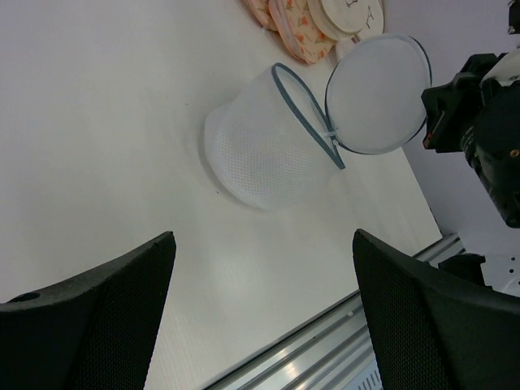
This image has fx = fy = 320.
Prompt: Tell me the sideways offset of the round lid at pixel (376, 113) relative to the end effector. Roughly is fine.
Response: 6 in to the right

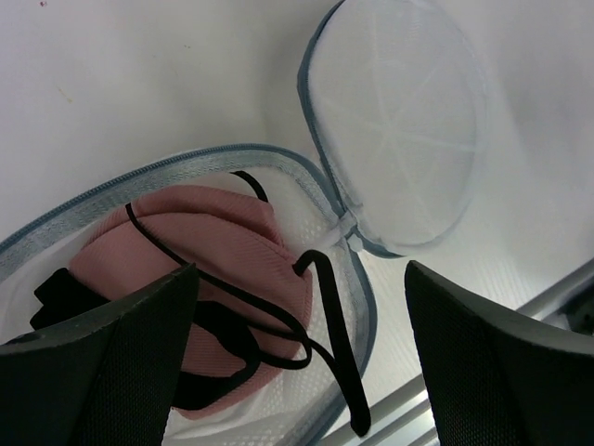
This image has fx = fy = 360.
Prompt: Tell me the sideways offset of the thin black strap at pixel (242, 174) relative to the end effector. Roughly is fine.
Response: 1 in to the left

